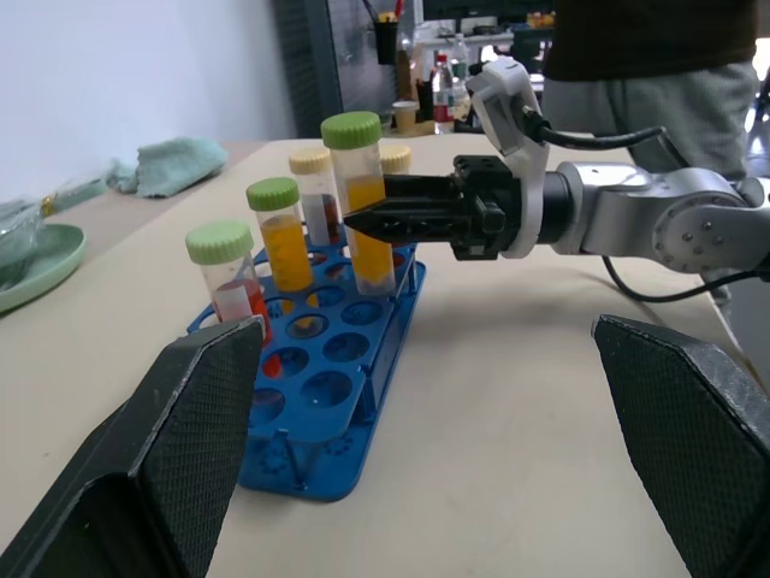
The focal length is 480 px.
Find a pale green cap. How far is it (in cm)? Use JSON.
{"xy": [223, 241], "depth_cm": 24.4}
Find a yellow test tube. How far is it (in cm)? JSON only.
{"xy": [351, 135], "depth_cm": 26.0}
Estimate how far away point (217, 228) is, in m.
0.26
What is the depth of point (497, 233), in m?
0.28
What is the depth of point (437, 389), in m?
0.30
